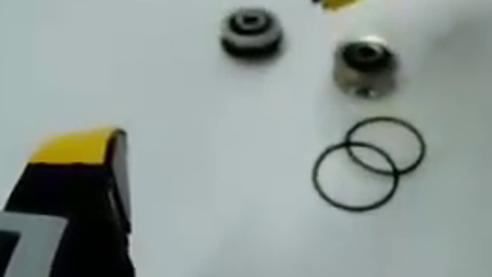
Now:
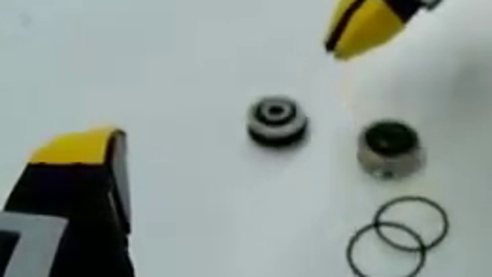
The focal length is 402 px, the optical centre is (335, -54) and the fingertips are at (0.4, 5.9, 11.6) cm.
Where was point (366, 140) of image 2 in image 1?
[343, 55]
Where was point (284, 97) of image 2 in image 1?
[259, 9]
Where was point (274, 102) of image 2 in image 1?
[249, 13]
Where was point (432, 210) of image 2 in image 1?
[409, 133]
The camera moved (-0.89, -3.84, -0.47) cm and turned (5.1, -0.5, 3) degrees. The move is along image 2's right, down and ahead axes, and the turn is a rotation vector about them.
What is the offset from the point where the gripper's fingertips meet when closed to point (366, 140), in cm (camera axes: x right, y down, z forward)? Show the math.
Match in image 1: (343, 55)
Lens distortion: too large to triangulate
Depth ~ 24.0 cm
Right of the camera ~ 2.0 cm
Down from the camera ~ 12.7 cm
From the fingertips = (right, down, depth) - fingertips = (2.0, 12.7, 24.0) - (0.4, 5.9, 11.6) = (1.6, 6.8, 12.4) cm
Would the fingertips close on that exact spot? no
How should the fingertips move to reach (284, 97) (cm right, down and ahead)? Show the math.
Match in image 1: (259, 9)
Lens distortion: too large to triangulate
Depth ~ 27.8 cm
Right of the camera ~ -3.7 cm
Down from the camera ~ 11.1 cm
From the fingertips = (right, down, depth) - fingertips = (-3.7, 11.1, 27.8) - (0.4, 5.9, 11.6) = (-4.1, 5.2, 16.2) cm
Would the fingertips close on that exact spot? no
